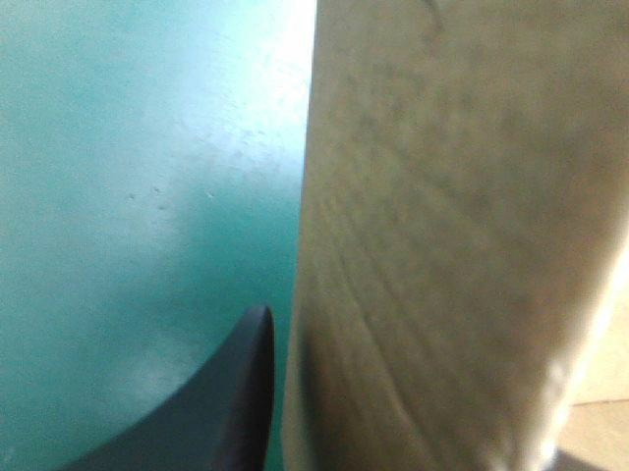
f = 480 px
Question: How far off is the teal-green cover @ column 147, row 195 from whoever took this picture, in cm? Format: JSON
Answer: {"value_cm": 27.5}

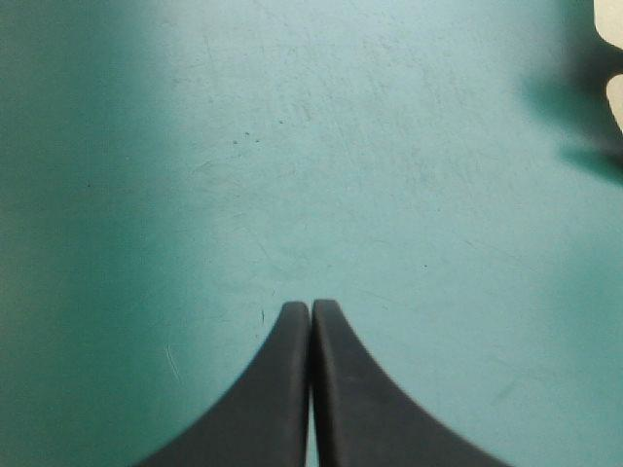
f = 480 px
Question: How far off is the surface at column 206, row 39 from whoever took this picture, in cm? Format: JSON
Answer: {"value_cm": 43.2}

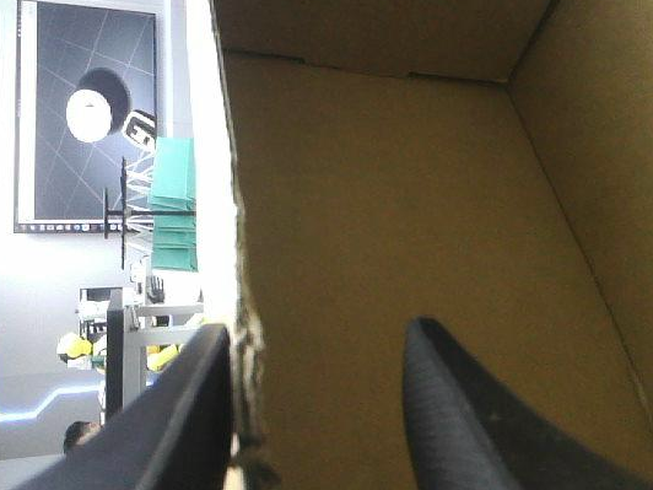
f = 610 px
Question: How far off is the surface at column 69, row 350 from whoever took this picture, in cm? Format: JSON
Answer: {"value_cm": 328.8}

